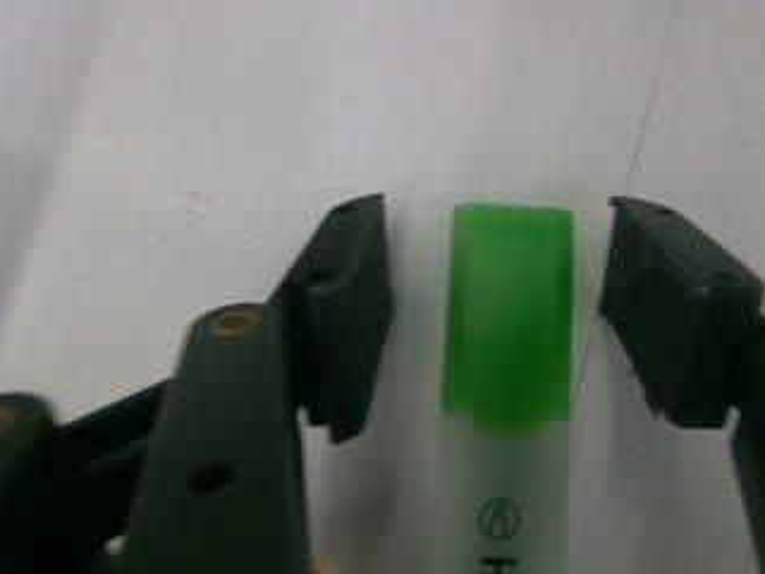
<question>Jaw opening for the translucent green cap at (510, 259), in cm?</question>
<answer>2.1</answer>
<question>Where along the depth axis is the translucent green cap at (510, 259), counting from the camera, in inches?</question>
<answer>3.6</answer>
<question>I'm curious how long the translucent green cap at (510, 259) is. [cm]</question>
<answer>4.0</answer>
